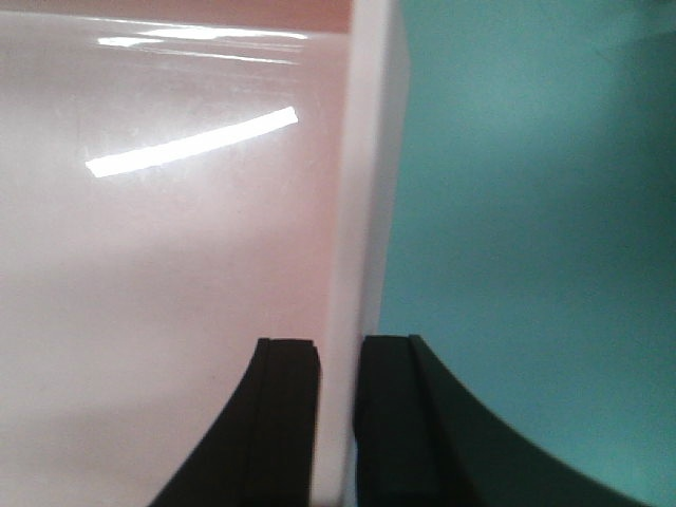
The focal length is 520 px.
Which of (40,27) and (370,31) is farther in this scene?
(40,27)

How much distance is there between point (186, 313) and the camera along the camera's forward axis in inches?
8.03

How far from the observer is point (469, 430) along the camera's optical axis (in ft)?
0.255

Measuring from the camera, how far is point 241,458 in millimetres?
73

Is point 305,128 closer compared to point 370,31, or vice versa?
point 370,31

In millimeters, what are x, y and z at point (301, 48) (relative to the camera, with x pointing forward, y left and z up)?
(192, 13, 69)

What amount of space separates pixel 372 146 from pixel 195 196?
4.25 inches

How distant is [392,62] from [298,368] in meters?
0.077

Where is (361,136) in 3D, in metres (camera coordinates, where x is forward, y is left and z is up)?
(0.109, -0.005, 0.021)

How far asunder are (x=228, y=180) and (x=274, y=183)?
17 mm

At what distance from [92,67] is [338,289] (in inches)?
5.77

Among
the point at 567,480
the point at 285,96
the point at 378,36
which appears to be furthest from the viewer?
the point at 285,96

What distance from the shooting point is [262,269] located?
19.9 centimetres

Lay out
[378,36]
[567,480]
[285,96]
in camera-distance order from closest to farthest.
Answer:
[567,480] → [378,36] → [285,96]

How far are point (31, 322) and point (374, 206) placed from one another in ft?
0.530

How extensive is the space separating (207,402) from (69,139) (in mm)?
115

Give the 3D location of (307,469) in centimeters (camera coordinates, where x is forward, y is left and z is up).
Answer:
(7.2, 0.4, -3.2)

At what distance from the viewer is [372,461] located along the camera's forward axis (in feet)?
0.262

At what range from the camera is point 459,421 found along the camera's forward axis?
8.0 cm

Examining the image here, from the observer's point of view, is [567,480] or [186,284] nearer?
[567,480]

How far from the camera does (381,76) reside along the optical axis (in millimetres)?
108

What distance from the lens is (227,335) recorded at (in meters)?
0.203

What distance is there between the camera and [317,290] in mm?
200
